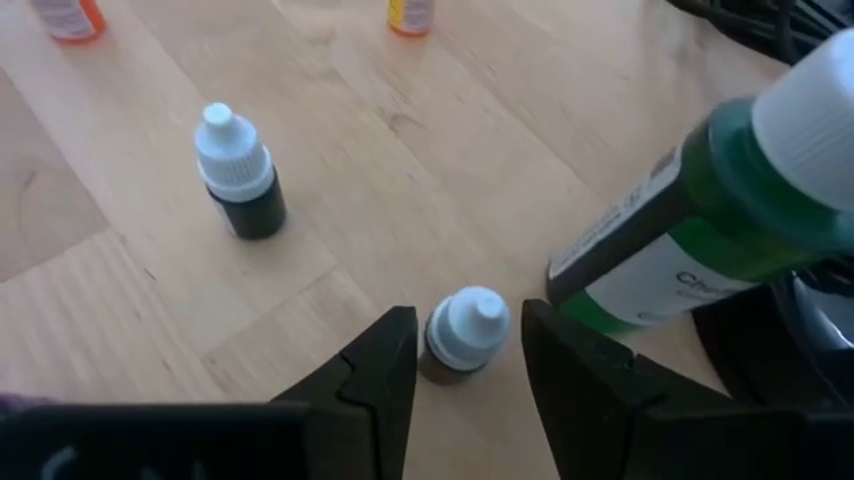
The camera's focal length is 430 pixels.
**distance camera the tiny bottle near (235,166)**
The camera is 10.3cm from the tiny bottle near (235,166).

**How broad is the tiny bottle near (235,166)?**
1.7cm

